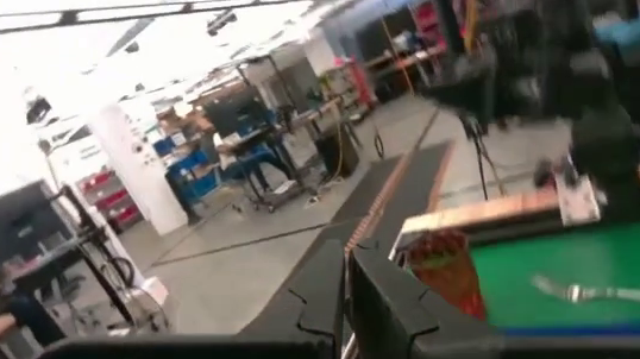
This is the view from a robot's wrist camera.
Is the surface at (50, 92) less than 7 m away from where the picture was taken?
yep

Is the surface at (257, 158) less than 9 m away from where the picture was taken?
yep

Is the surface at (111, 151) less than 10 m away from where the picture was taken?
yep

Is the surface at (551, 244) less than 0.3 m away from where the picture was taken?
nope

Is the surface at (155, 328) less than 5 m away from where the picture was taken?
yep

Is the surface at (8, 337) less than 1.3 m away from where the picture was taken?
nope

What's the camera's distance to the surface at (306, 30)?
Around 5.8 m.

